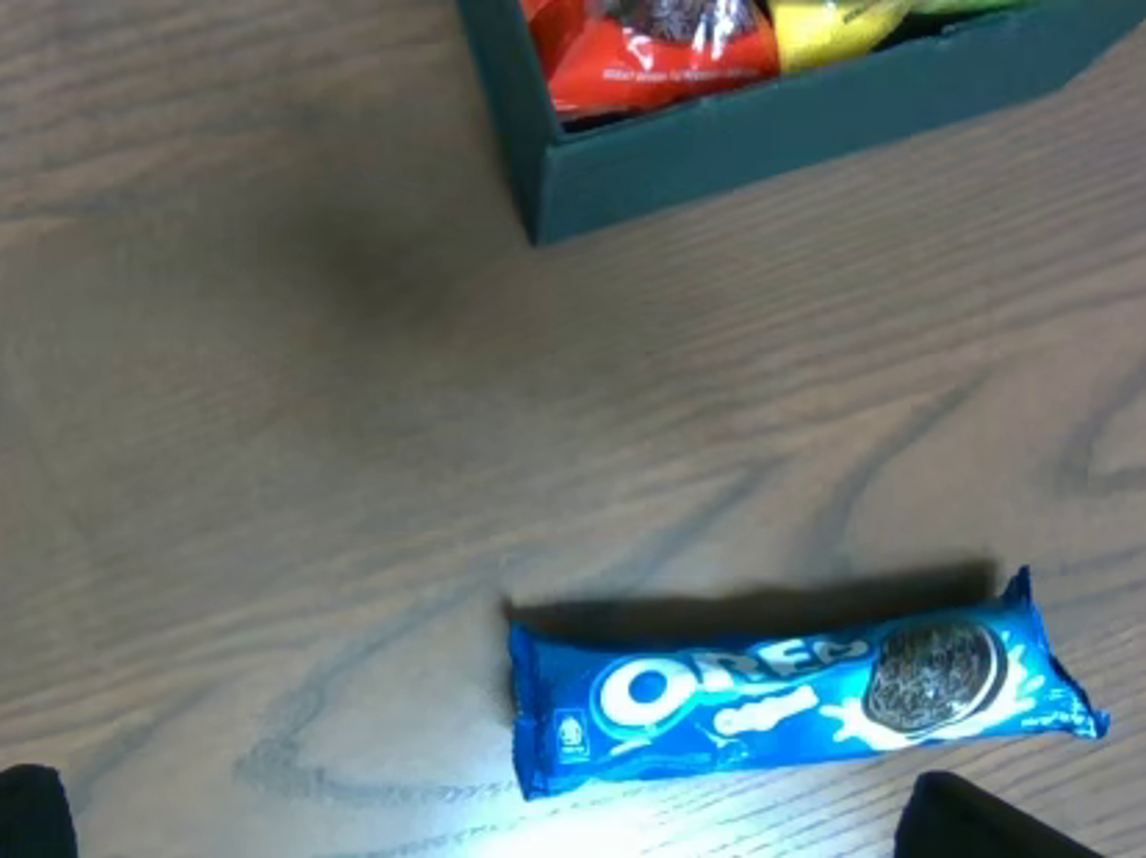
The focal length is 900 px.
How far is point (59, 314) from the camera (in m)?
0.332
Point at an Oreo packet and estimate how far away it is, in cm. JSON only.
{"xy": [939, 676], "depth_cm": 27.3}
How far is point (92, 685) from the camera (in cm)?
32.1
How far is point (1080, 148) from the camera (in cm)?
32.9
